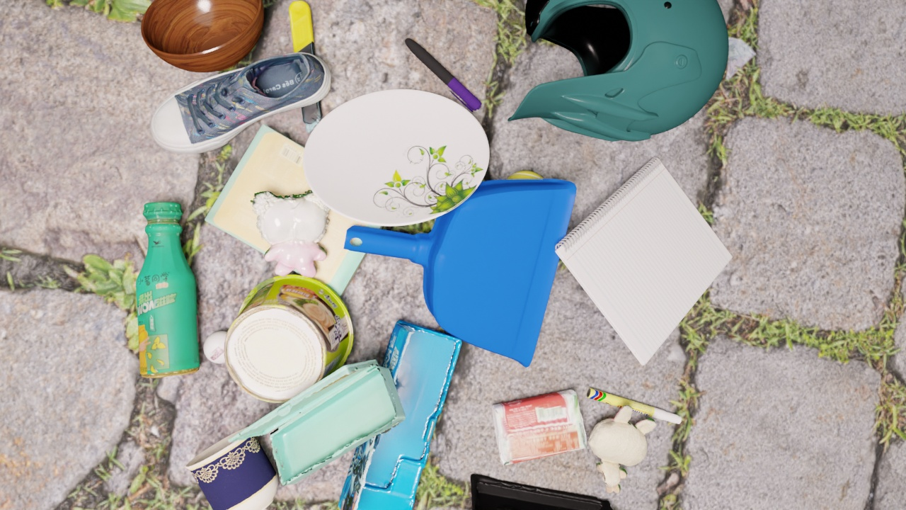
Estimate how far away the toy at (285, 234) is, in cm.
78.1
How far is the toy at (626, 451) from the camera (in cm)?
84.9
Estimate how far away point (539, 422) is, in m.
0.830
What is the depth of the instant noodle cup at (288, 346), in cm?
77.2
